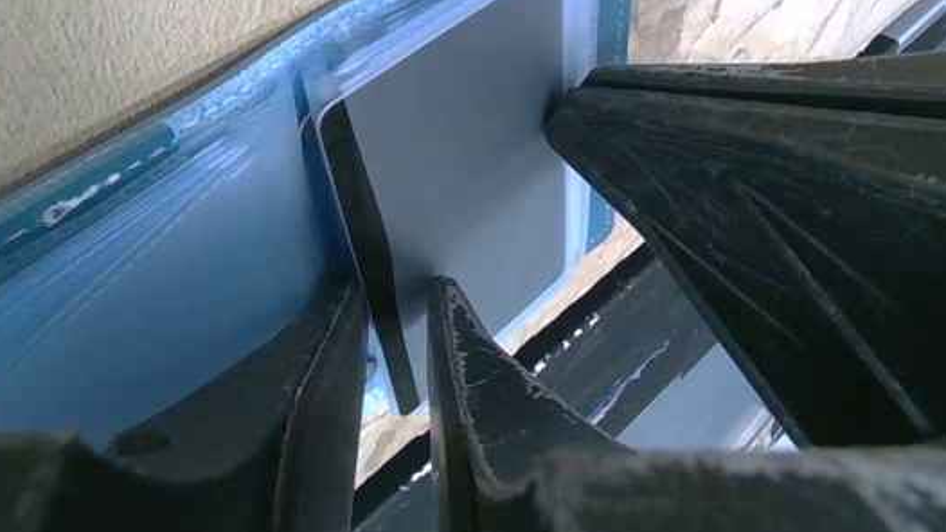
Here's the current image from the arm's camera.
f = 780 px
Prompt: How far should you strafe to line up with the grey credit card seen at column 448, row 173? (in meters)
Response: 0.010 meters right

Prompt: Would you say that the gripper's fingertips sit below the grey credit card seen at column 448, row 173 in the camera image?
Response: yes

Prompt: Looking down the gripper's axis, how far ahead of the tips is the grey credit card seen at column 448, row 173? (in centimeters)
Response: 1.7 centimeters

